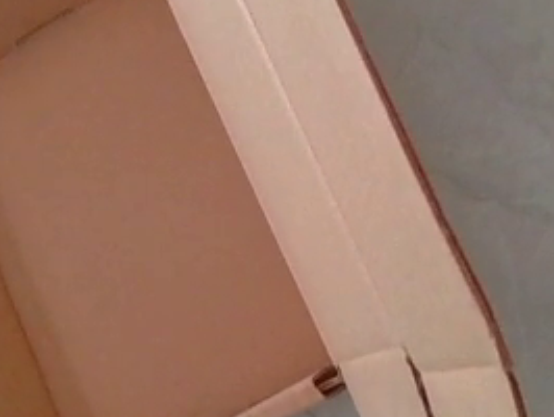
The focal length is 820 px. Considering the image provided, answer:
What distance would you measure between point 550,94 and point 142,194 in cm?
13.2

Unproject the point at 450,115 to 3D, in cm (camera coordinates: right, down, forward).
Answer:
(5.3, -2.8, 24.7)

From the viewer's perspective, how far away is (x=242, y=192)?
0.850ft

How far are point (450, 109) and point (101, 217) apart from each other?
0.118 meters

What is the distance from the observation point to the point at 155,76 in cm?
27.0

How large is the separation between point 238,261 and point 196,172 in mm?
32

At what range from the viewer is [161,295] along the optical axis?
0.865ft

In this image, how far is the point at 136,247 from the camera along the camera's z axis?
0.268m

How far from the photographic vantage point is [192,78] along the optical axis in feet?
0.873

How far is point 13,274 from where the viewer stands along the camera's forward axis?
10.97 inches

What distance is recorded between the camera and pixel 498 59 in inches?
9.65

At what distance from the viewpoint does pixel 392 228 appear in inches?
3.03

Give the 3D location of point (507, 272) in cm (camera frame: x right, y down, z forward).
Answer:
(6.8, 1.9, 23.7)

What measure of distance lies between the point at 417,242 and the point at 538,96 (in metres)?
0.183

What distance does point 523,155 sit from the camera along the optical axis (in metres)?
0.240

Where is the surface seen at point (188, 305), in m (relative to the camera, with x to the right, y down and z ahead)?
(-0.027, 0.031, 0.261)
